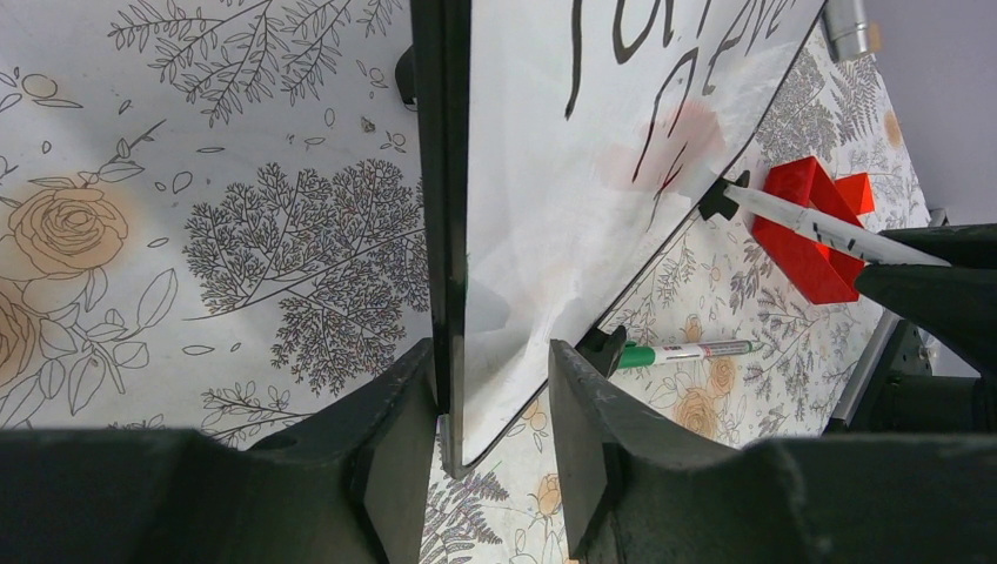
| left or right from the fingertips to the red block at [822, 270] | right |
| end effector lateral offset to the marker at [638, 357] (centimeters) | right by 8 |
| remaining stroke from fingertips to the marker at [638, 357] (centimeters) | 6 |
| the red block at [822, 270] observed depth (centimeters) | 36 |
